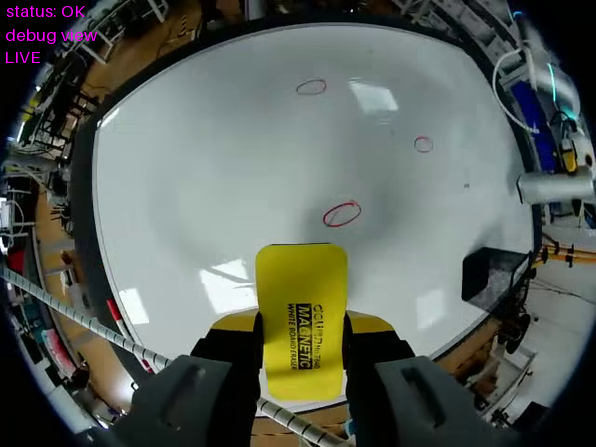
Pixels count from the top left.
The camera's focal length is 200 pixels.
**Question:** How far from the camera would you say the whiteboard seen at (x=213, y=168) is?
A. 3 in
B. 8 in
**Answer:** B. 8 in

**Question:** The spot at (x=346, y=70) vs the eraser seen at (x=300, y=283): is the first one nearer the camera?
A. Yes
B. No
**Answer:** B. No

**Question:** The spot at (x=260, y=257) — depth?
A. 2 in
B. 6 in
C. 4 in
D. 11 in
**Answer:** C. 4 in

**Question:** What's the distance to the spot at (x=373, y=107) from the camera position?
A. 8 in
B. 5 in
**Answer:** A. 8 in

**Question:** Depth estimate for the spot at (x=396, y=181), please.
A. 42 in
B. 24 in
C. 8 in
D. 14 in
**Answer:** C. 8 in

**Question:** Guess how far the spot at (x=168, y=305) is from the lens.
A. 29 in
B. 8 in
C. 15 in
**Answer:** B. 8 in

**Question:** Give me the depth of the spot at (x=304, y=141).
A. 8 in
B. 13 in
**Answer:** A. 8 in

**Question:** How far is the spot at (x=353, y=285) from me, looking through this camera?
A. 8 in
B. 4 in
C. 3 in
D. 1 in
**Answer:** A. 8 in

